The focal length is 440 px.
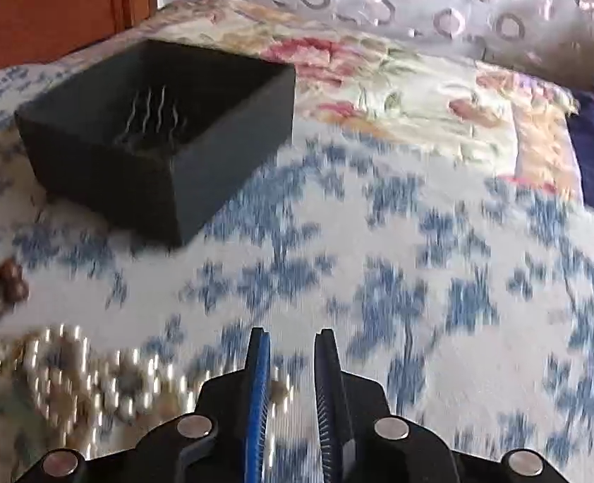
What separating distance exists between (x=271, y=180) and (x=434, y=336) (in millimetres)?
137

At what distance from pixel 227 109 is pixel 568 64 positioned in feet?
6.61

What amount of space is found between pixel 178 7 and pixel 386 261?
1.39 m

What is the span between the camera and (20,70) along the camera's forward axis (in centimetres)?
39.1

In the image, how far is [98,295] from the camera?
198 mm

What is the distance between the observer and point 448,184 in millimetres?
276

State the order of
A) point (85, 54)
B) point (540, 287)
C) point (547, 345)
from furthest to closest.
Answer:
point (85, 54)
point (540, 287)
point (547, 345)

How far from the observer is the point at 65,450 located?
6.7 cm

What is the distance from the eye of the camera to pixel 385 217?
0.25 meters

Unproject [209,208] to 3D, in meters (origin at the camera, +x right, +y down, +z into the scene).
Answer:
(-0.047, -0.018, 0.230)

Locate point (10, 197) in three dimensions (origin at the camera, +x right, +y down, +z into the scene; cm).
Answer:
(-19.1, -2.9, 24.4)

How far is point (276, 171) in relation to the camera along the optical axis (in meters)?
0.27

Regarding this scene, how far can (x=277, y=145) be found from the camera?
284mm

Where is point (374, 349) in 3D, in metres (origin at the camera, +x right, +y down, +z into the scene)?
(0.035, 0.048, 0.188)

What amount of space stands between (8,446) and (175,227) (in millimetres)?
131

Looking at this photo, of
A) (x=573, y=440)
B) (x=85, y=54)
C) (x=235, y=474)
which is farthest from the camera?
(x=85, y=54)

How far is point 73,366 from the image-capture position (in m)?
0.16

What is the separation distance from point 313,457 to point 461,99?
3.465 ft

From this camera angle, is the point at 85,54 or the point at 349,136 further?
the point at 85,54

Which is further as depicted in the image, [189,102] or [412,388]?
[189,102]

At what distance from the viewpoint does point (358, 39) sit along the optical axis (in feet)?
4.01

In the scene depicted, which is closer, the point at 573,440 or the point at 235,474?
the point at 235,474

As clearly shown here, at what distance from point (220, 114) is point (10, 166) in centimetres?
16.4
